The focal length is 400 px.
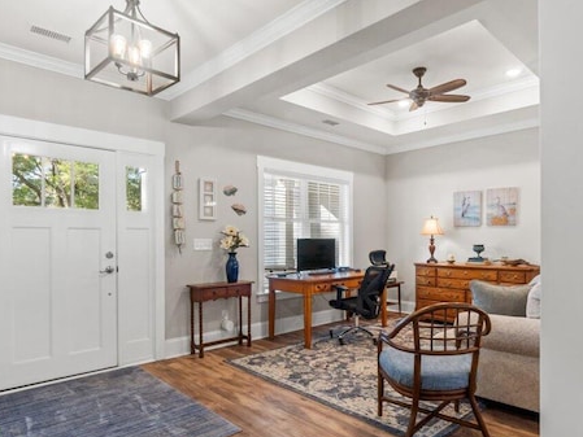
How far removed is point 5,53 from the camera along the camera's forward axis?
12.2ft

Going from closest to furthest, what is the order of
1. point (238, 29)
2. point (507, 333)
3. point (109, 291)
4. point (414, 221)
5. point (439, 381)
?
point (439, 381) < point (507, 333) < point (238, 29) < point (109, 291) < point (414, 221)

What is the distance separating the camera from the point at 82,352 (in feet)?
12.9

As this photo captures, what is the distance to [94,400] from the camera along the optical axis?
3.31 meters

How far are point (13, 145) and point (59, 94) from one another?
2.03 ft

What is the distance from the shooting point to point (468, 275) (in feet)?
16.7

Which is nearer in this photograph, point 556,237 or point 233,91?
point 556,237

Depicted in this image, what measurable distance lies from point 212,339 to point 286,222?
5.97 feet

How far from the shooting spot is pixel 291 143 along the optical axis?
5604 millimetres

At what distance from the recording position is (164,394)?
334 cm

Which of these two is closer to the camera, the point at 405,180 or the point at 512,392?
the point at 512,392

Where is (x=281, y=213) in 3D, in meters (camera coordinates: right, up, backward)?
(-0.12, 0.07, -5.53)

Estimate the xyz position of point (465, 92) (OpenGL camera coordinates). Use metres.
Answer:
(2.20, 1.58, -4.86)

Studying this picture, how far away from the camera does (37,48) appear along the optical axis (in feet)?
12.2

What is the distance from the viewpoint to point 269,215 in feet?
17.7

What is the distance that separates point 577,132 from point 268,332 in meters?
4.26

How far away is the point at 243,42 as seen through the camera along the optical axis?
3.48 metres

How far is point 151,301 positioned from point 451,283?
149 inches

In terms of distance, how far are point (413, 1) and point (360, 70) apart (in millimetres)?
2158

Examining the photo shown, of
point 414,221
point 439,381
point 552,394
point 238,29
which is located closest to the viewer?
point 552,394

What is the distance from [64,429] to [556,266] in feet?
10.4

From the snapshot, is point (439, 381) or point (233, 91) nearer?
point (439, 381)

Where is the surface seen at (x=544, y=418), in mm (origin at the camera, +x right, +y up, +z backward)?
(1133, -895, -1634)
